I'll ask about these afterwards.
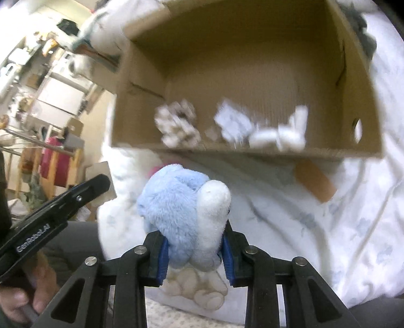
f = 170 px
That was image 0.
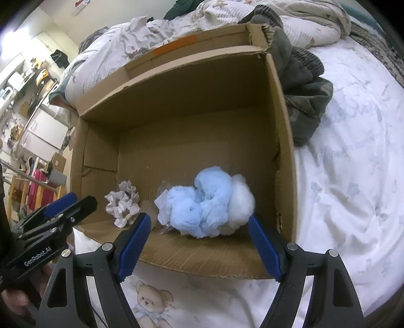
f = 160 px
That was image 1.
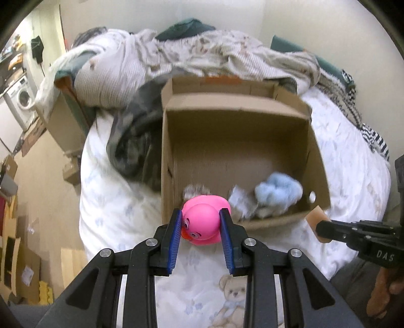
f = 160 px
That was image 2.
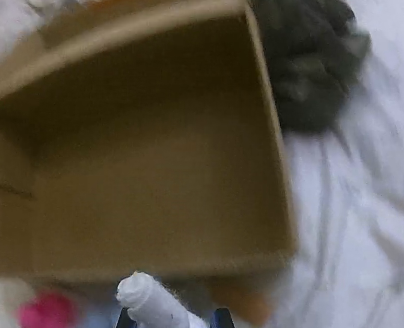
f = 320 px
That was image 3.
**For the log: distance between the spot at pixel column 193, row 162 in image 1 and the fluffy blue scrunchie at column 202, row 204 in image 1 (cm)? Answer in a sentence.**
The 3D distance between the spot at pixel column 193, row 162 in image 1 and the fluffy blue scrunchie at column 202, row 204 in image 1 comes to 8.7 cm.

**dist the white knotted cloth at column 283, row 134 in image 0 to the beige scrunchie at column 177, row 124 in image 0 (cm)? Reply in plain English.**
Straight-line distance, the white knotted cloth at column 283, row 134 in image 0 to the beige scrunchie at column 177, row 124 in image 0: 13.2 cm.

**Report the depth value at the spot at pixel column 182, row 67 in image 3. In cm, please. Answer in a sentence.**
The range from the camera to the spot at pixel column 182, row 67 in image 3 is 28.6 cm.

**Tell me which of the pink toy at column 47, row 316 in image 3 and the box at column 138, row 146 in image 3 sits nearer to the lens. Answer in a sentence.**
Looking at the pink toy at column 47, row 316 in image 3 and the box at column 138, row 146 in image 3, what sits nearer the lens is the pink toy.

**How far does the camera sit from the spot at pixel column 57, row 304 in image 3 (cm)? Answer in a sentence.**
The spot at pixel column 57, row 304 in image 3 lies at roughly 25.8 cm from the camera.

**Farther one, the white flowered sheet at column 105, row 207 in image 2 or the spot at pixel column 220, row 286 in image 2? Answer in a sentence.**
Ranking the white flowered sheet at column 105, row 207 in image 2 and the spot at pixel column 220, row 286 in image 2 by depth, the farther comes out as the white flowered sheet at column 105, row 207 in image 2.

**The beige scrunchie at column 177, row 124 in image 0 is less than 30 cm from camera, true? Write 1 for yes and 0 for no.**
1

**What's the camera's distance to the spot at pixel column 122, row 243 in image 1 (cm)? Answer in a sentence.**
The camera is separated from the spot at pixel column 122, row 243 in image 1 by 7.6 cm.

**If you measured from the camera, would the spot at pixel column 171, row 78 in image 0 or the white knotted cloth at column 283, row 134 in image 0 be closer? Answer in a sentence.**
Comparing the spot at pixel column 171, row 78 in image 0 with the white knotted cloth at column 283, row 134 in image 0, the nearer to the camera is the white knotted cloth at column 283, row 134 in image 0.

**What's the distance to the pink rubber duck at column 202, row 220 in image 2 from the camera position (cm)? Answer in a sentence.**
The distance between the lens and the pink rubber duck at column 202, row 220 in image 2 is 11.0 cm.

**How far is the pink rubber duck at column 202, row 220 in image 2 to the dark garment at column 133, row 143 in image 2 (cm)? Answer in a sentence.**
Taking depth into account, the pink rubber duck at column 202, row 220 in image 2 and the dark garment at column 133, row 143 in image 2 are 25.2 cm apart.

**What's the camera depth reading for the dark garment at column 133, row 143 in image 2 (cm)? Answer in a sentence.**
The z-distance from the camera to the dark garment at column 133, row 143 in image 2 is 29.8 cm.

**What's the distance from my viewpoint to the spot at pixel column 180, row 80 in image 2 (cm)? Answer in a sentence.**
The spot at pixel column 180, row 80 in image 2 sits 34.9 cm from the camera.

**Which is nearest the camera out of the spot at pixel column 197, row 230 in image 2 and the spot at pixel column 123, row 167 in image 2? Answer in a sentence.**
Of the two, the spot at pixel column 197, row 230 in image 2 and the spot at pixel column 123, row 167 in image 2, the one nearest the camera is the spot at pixel column 197, row 230 in image 2.

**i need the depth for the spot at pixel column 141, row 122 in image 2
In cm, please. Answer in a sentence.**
The spot at pixel column 141, row 122 in image 2 sits 31.4 cm from the camera.

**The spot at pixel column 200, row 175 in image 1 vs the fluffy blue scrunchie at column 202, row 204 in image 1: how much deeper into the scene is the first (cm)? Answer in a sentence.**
Depth-wise, the spot at pixel column 200, row 175 in image 1 exceeds the fluffy blue scrunchie at column 202, row 204 in image 1 by 2.3 cm.

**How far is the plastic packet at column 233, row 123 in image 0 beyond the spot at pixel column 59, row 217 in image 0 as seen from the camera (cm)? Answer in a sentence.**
The difference in camera distance, the plastic packet at column 233, row 123 in image 0 minus the spot at pixel column 59, row 217 in image 0, is 12.5 cm.

